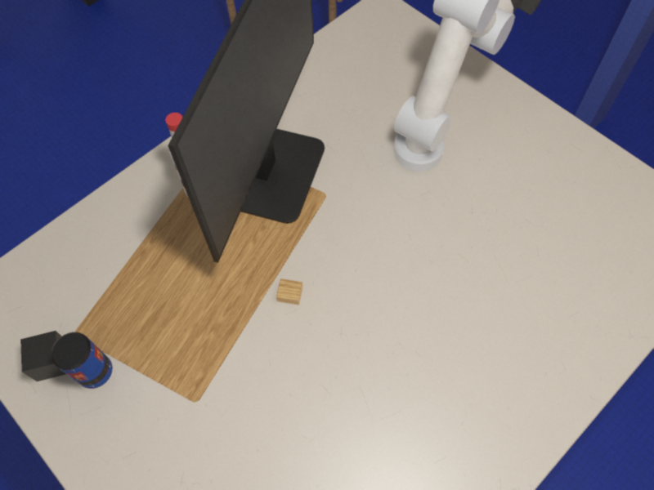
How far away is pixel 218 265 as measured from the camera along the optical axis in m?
1.262

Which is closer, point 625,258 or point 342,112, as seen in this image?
point 625,258

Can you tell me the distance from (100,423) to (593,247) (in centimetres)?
98.2

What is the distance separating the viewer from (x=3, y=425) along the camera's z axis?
196.5 centimetres

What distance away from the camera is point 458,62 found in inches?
46.18

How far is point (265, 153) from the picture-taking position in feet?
4.083

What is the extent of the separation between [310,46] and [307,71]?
0.139 meters

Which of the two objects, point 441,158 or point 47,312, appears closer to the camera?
point 47,312

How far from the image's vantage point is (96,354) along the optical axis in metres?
1.087

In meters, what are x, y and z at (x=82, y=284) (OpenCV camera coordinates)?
(-0.477, 0.077, 1.251)

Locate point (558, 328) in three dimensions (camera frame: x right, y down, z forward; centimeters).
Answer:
(43.0, 15.5, 118.8)

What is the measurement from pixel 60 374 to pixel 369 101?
85.5 cm

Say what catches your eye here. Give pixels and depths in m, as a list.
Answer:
- can [82, 360]: 1.052 m

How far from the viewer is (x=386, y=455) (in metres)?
1.088

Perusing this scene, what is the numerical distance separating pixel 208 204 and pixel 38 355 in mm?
422

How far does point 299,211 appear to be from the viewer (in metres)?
1.305

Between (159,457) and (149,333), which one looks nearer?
(159,457)

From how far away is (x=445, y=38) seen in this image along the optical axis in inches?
45.11
